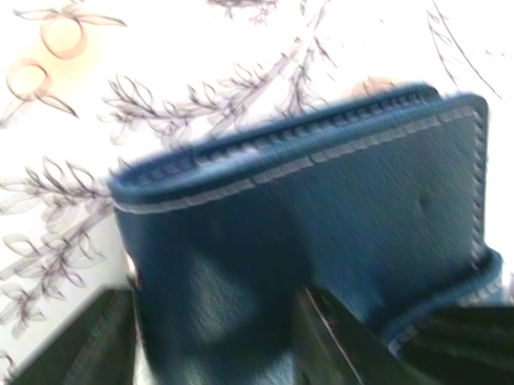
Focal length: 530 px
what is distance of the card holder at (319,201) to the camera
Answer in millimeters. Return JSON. {"estimate_mm": 90}
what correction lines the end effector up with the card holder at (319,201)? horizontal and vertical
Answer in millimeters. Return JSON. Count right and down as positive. {"right_mm": 18, "down_mm": -22}
